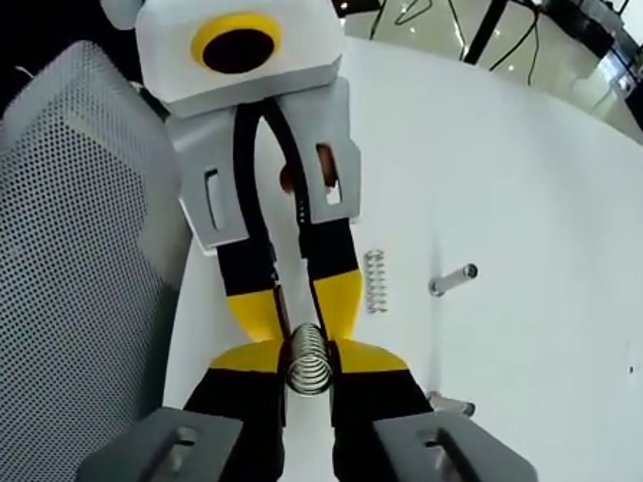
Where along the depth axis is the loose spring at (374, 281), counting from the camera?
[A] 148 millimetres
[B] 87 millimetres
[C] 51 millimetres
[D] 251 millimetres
D
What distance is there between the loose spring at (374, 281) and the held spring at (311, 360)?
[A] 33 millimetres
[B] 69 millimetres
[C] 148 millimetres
C
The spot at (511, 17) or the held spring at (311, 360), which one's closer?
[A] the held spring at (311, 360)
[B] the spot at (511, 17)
A
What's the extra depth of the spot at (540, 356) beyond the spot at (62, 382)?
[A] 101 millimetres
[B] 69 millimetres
A
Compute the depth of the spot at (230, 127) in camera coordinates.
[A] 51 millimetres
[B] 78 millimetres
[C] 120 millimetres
C
